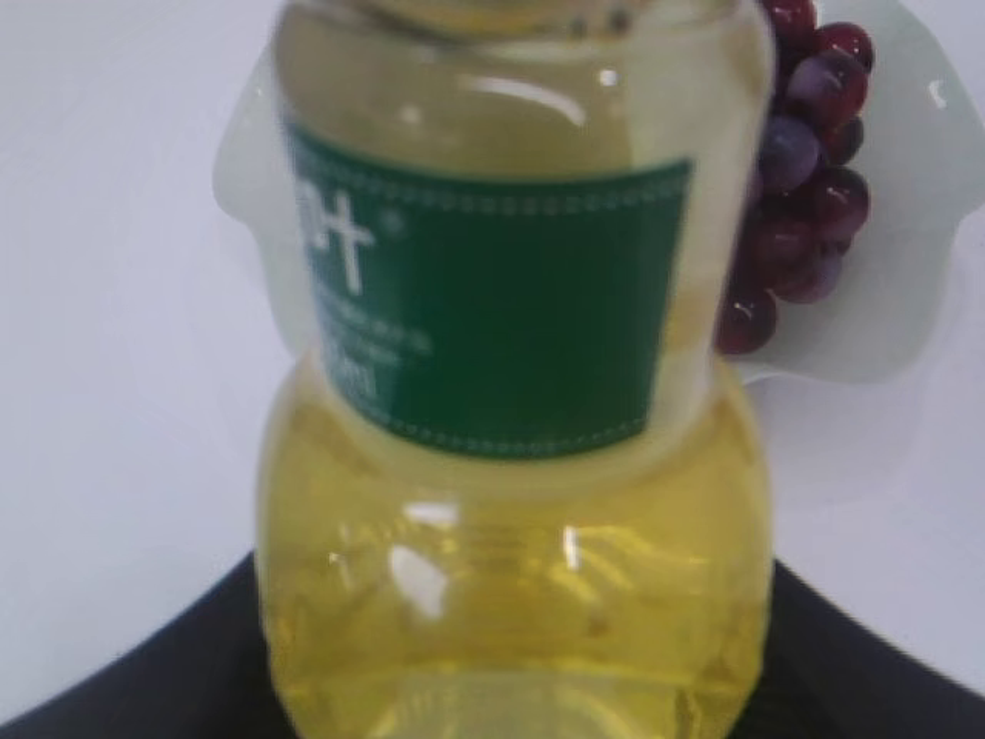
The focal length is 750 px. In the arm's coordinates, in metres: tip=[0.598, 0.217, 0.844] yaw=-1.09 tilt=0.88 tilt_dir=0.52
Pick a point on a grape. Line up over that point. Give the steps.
Grape: pixel (828, 83)
Where the gripper would land: (519, 638)
Offset right in the image ≈ 0.077 m
Offset up in the image ≈ 0.112 m
Image right, in the arm's axes = (cos(yaw), sin(yaw)) = (cos(-1.09), sin(-1.09)) = (0.462, -0.887)
Image up, in the arm's axes = (-sin(yaw), cos(yaw)) = (0.887, 0.462)
Move = offset right · image right + offset up · image up = 0.077 · (0.462, -0.887) + 0.112 · (0.887, 0.462) = (0.135, -0.017) m
Goal = tip + move = (0.598, 0.217) + (0.135, -0.017) = (0.733, 0.200) m
Length of the move = √(0.135² + (-0.017)²) = 0.136 m
Lined up before the move (within 0.02 m)? 0.136 ≥ 0.02, so no
